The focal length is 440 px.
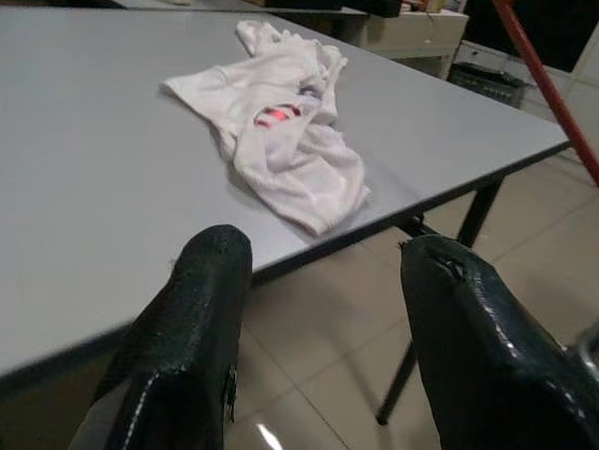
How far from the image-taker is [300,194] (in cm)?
32.4

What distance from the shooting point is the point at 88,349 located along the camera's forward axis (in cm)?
20.7

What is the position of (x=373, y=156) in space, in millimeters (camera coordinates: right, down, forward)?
(73, -67, 432)

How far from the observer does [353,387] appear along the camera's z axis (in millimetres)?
1033

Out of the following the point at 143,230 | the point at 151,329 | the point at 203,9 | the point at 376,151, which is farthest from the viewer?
the point at 203,9

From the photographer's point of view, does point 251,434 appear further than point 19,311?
Yes

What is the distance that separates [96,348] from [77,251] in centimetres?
6.7

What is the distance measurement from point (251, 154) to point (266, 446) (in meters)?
0.73

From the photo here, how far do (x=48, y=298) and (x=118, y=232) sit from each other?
61mm

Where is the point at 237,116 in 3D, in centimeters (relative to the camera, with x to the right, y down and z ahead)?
(-5.8, -10.3, 41.5)

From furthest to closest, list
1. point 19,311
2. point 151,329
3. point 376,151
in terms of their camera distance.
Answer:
point 376,151, point 19,311, point 151,329

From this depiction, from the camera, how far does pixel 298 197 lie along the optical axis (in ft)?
1.06

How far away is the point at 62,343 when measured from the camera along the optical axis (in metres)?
0.20

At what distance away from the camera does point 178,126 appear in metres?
0.41

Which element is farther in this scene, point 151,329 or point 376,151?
point 376,151

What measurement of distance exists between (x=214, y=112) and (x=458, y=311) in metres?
0.40

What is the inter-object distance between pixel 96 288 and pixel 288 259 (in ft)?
0.37

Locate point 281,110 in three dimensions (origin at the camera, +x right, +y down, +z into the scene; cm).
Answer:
(-1.7, -10.9, 41.5)

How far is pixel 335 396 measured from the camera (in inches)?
39.43

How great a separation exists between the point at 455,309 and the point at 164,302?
1.87 inches

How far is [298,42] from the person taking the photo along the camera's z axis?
698mm

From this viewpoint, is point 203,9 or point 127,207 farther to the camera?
point 203,9

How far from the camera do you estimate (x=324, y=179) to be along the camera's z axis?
1.121 feet
